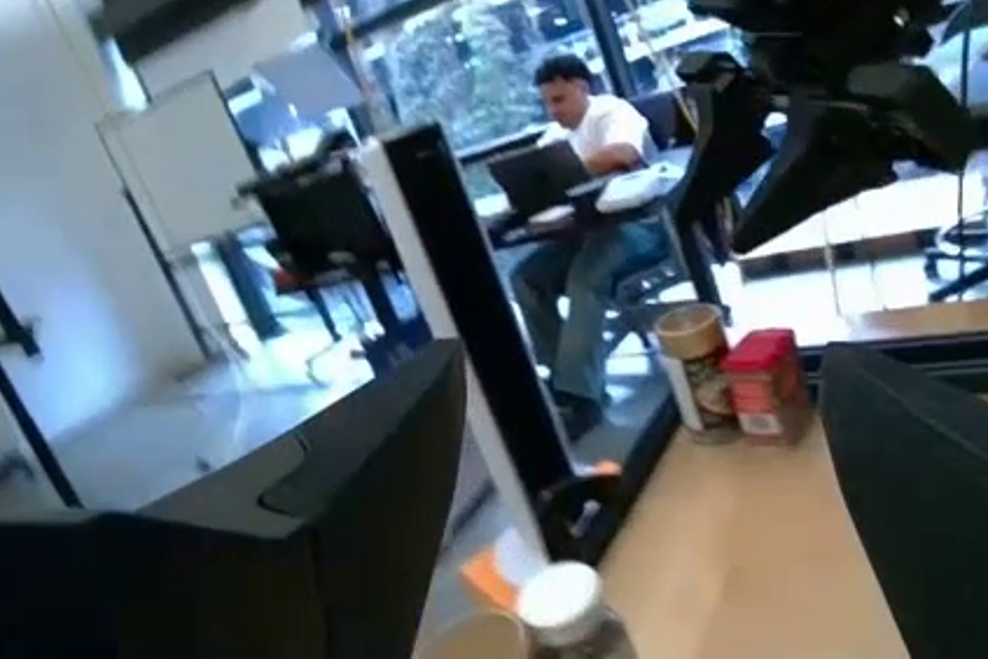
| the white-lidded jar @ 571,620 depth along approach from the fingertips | 19 cm |
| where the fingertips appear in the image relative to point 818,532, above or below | above |
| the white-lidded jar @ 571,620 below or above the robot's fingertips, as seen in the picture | below |
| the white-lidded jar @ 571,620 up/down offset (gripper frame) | down 24 cm |
